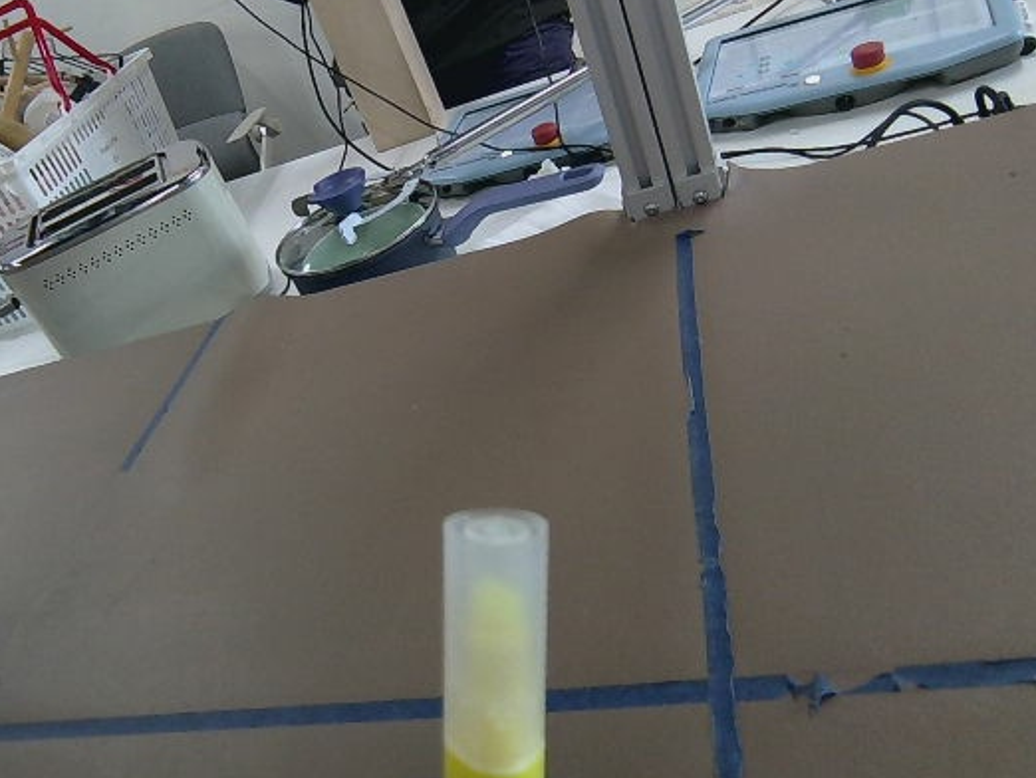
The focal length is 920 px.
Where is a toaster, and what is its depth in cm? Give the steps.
Position in the image: (145, 251)
Opposite edges: (26, 311), (239, 209)
Apparent size = √((239 − 26)² + (311 − 209)²) = 236 px
Physical size ≈ 24.5 cm
Distance = focal length × physical size ÷ apparent size = 920 × 24.5 ÷ 236 = 95.5 cm
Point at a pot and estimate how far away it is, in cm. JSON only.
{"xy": [376, 231], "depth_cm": 85.1}
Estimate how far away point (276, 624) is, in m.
0.47
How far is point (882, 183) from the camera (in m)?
0.57
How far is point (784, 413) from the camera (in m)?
0.45
